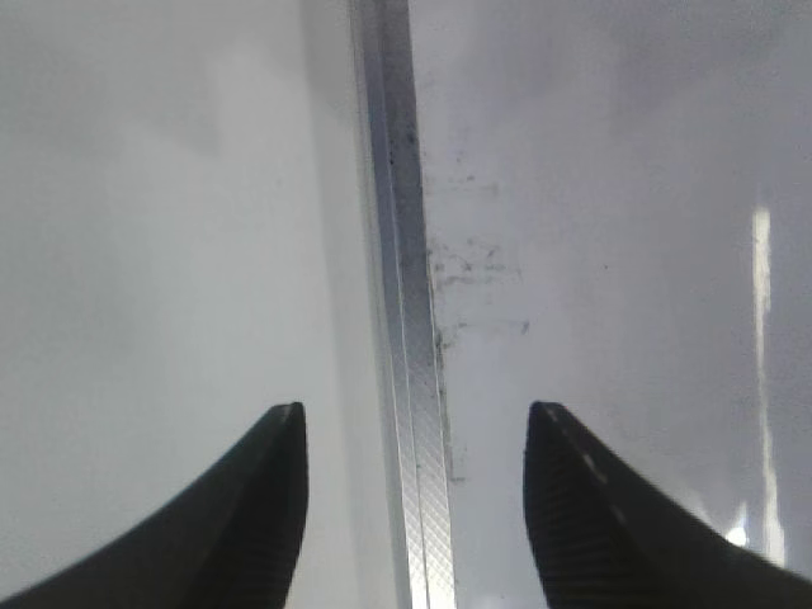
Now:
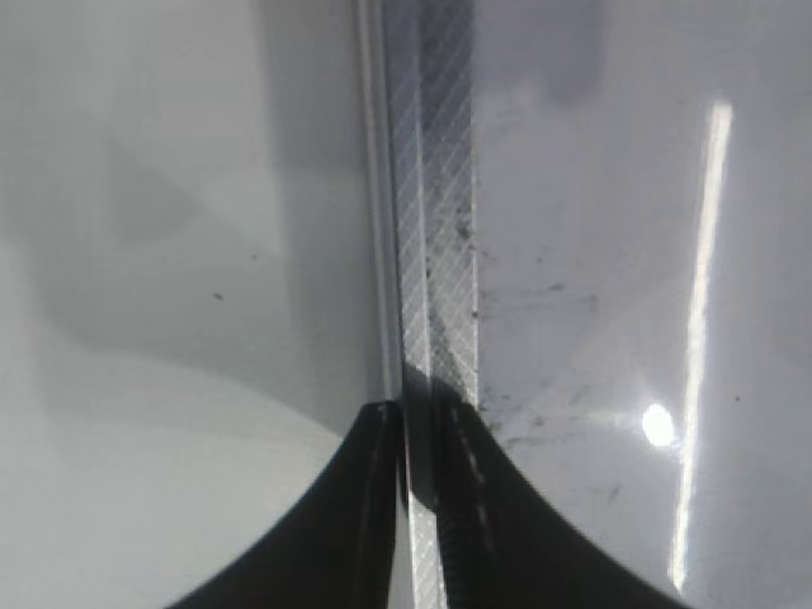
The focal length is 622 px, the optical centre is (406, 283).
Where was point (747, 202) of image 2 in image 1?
[587, 132]
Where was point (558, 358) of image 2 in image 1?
[477, 225]
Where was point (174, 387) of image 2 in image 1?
[253, 233]
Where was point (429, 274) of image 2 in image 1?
[392, 163]
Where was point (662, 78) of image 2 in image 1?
[521, 59]
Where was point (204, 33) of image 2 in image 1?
[276, 41]
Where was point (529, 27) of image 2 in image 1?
[442, 32]
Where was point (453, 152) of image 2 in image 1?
[404, 97]
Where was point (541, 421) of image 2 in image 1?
[469, 266]
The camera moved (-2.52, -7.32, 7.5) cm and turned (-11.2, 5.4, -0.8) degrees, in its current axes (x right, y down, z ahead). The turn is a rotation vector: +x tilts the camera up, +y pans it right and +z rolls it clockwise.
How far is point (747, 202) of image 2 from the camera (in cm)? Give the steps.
Same point in image 1: (587, 132)
Lens distortion: small
Without the rotation = (587, 132) rotated by (11.2, -5.4, 0.8) degrees = (538, 3)
Disparity in x = 538 − 747 = -209 px
Pixels from centre = 538 − 406 = 132 px
Depth = (focal length × move right − pixels from centre × move ahead) ÷ disparity = (622 × (-2.52) − 132 × 7.5) ÷ (-209) = (-1567.44 − 990) ÷ (-209) = -2557.44 ÷ (-209) = 12.2 cm
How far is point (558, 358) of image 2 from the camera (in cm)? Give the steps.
Same point in image 1: (477, 225)
Lens distortion: small
Without the rotation = (477, 225) rotated by (11.2, -5.4, 0.8) degrees = (421, 100)
Disparity in y = 100 − 358 = -258 px
Pixels from centre = 100 − 283 = -183 px
Depth = (focal length × move down − pixels from centre × move ahead) ÷ disparity = (622 × (-7.32) − (-183) × 7.5) ÷ (-258) = (-4553.04 − (-1372.5)) ÷ (-258) = -3180.54 ÷ (-258) = 12.3 cm
